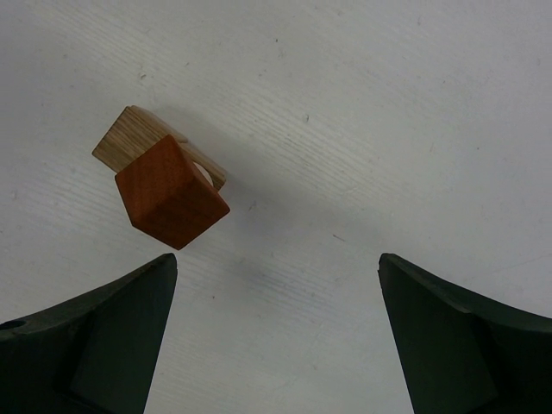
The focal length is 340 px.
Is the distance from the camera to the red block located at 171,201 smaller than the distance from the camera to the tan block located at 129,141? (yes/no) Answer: Yes
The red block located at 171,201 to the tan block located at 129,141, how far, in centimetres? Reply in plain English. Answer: Estimated: 6.1 centimeters.
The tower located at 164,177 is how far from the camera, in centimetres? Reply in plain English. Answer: Roughly 12.3 centimeters.
